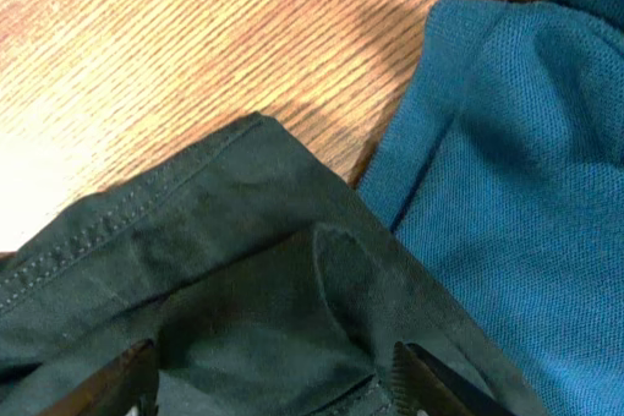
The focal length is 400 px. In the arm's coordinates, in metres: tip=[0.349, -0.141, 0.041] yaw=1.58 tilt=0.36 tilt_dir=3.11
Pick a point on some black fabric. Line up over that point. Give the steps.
Black fabric: at (229, 260)
Going straight down, the gripper lands at: (282, 337)
Gap right in the picture ≈ -0.017 m
Gap up in the picture ≈ 0.019 m
Picture right, in the arm's axes = (cos(yaw), sin(yaw)) = (cos(1.58), sin(1.58)) = (-0.009, 1.000)
Picture up, in the arm's axes = (-sin(yaw), cos(yaw)) = (-1.000, -0.009)
Move = gap right * picture right + gap up * picture up = -0.017 * (-0.009, 1.000) + 0.019 * (-1.000, -0.009) = (-0.019, -0.017) m
Target = tip + move = (0.349, -0.141) + (-0.019, -0.017) = (0.330, -0.158) m
Length of the move = sqrt((-0.019)^2 + (-0.017)^2) = 0.025 m
Lined up before moving (within 0.02 m)? 0.025 >= 0.02, so no
